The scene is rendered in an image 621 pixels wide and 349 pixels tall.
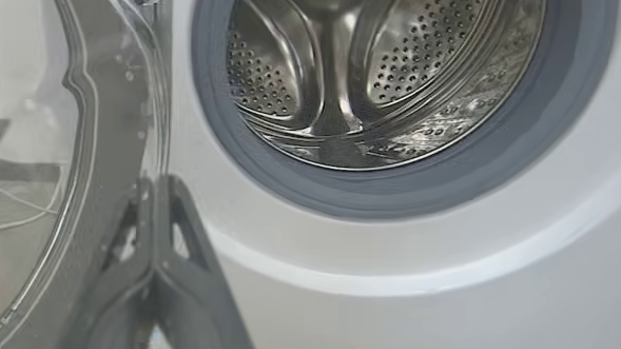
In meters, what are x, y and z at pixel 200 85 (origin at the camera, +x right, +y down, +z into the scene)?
(-0.100, -0.082, 0.473)

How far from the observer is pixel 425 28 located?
2.666 ft

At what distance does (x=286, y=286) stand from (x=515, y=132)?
263 millimetres

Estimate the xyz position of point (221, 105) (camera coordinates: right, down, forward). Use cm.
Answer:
(-8.3, -6.4, 48.7)

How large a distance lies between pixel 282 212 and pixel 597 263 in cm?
30.3

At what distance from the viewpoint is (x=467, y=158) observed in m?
0.56

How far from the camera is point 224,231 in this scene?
547 mm

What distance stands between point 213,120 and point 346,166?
15.7 cm

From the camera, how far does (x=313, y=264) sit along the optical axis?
574 millimetres

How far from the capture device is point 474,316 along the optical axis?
1.982ft

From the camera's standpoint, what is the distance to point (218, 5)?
44.2 cm

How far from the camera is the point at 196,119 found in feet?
1.60

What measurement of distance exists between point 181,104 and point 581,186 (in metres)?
0.38

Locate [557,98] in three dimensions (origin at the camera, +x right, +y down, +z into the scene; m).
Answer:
(0.208, -0.066, 0.516)

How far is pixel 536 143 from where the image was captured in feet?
1.76

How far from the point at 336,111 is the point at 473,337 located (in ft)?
1.39

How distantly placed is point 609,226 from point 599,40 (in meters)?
0.18

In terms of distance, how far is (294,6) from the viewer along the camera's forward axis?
32.45 inches
